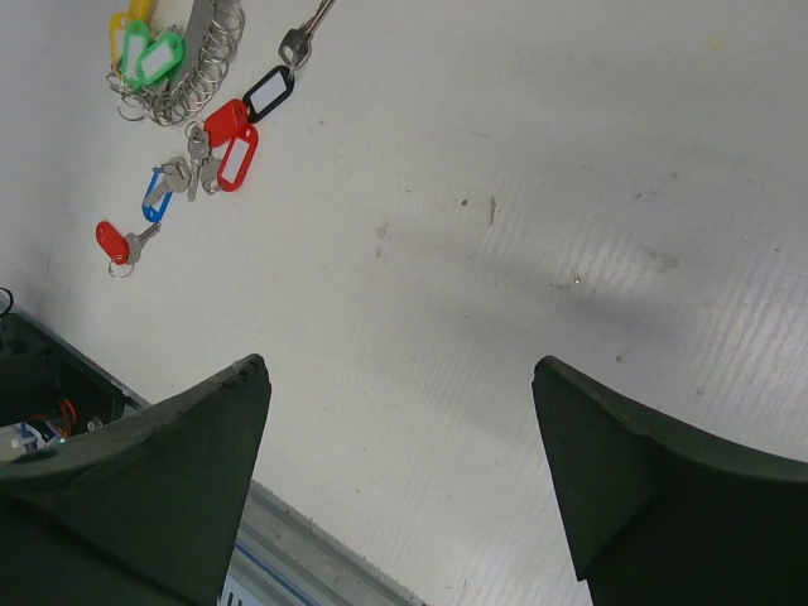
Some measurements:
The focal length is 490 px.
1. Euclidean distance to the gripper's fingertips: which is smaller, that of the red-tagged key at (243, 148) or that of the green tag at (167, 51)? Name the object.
The red-tagged key.
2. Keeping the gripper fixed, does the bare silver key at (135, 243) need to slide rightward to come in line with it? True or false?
True.
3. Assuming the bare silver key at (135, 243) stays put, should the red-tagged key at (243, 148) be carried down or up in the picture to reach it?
Down.
